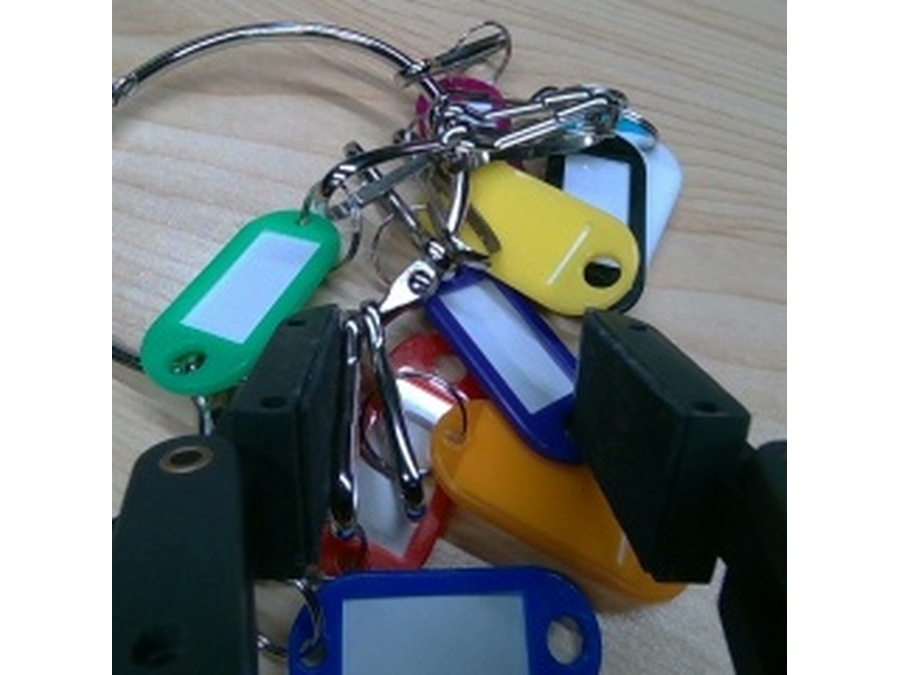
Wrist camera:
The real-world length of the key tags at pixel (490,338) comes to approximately 3.2 cm.
